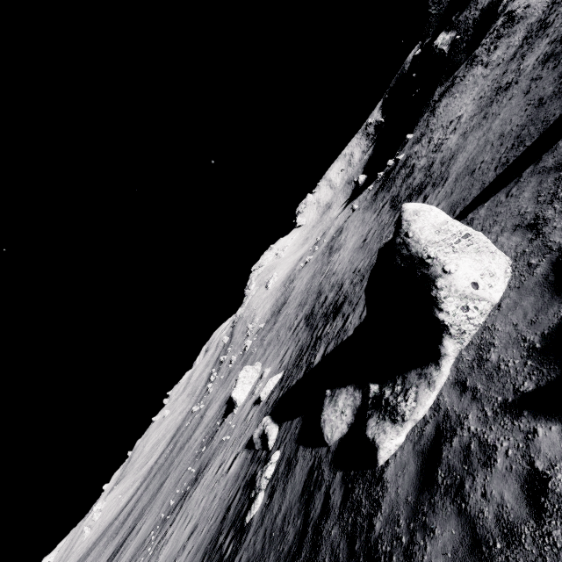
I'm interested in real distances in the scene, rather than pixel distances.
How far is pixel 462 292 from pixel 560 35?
2146cm

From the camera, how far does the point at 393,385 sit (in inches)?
313

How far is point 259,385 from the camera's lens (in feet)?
99.7

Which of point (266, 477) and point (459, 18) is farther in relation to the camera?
point (459, 18)

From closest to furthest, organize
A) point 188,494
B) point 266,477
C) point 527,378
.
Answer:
1. point 527,378
2. point 266,477
3. point 188,494

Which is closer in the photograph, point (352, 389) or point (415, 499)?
point (415, 499)

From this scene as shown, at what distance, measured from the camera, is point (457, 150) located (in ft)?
70.7

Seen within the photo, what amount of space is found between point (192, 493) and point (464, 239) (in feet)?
96.6

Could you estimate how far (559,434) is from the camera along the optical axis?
12.4 feet

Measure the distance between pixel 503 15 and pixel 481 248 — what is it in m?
52.0

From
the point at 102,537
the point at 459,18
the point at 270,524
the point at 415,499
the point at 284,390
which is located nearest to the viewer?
the point at 415,499

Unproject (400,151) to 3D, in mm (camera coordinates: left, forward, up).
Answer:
(-24567, 57594, 26547)

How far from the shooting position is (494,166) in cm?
1202

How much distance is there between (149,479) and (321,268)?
60.9 metres

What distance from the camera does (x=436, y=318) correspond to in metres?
6.79

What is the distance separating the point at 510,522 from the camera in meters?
3.68

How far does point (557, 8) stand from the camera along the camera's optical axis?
73.4ft

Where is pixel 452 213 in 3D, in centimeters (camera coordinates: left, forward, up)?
(-792, 1297, 310)

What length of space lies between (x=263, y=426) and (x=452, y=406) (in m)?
14.7

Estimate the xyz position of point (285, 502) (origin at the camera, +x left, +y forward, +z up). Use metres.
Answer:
(-0.17, 10.13, -8.00)

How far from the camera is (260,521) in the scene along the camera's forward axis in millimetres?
11039

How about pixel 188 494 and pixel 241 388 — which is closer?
pixel 188 494

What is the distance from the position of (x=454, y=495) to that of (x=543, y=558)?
144 centimetres
